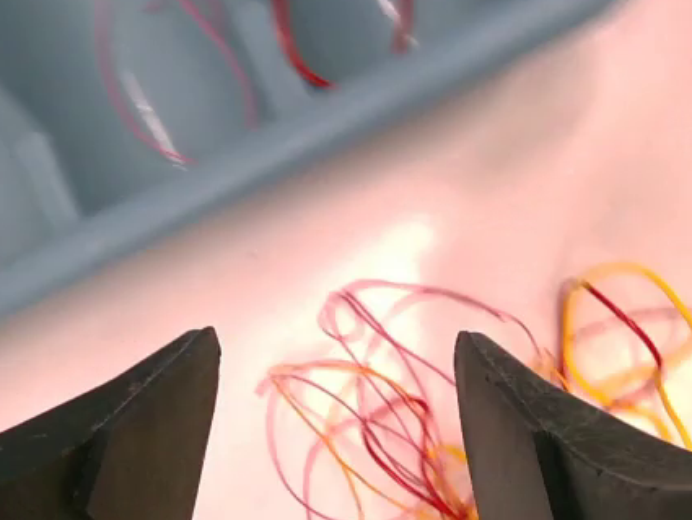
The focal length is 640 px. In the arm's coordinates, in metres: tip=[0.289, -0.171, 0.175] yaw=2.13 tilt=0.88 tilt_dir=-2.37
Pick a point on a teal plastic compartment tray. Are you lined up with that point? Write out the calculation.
Teal plastic compartment tray: at (23, 98)
Going straight down, the gripper lands at: (435, 293)
Error right in the image ~ -0.190 m
Error up in the image ~ 0.096 m
Image right, in the arm's axes = (cos(yaw), sin(yaw)) = (cos(2.13), sin(2.13)) = (-0.531, 0.848)
Image up, in the arm's axes = (-sin(yaw), cos(yaw)) = (-0.848, -0.531)
Move = error right * image right + error up * image up = -0.190 * (-0.531, 0.848) + 0.096 * (-0.848, -0.531) = (0.019, -0.212) m
New position = tip + move = (0.289, -0.171) + (0.019, -0.212) = (0.308, -0.383) m
Distance to move = sqrt(0.019**2 + (-0.212)**2) = 0.213 m
Lined up (within 0.02 m)? 0.213 >= 0.02, so no
